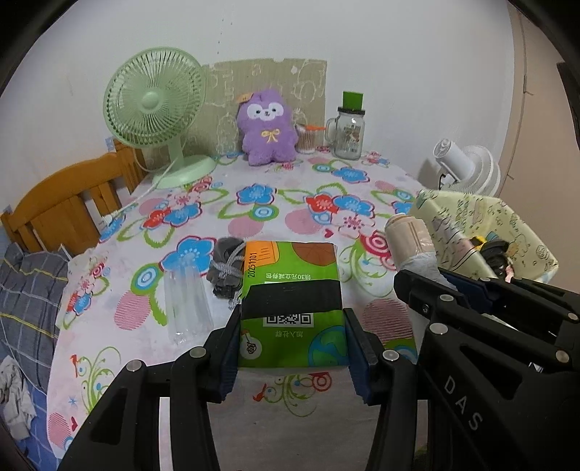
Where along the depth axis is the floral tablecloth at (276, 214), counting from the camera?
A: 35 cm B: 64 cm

A

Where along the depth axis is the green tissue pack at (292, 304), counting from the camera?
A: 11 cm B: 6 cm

A

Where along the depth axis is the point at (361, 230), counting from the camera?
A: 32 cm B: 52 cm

A

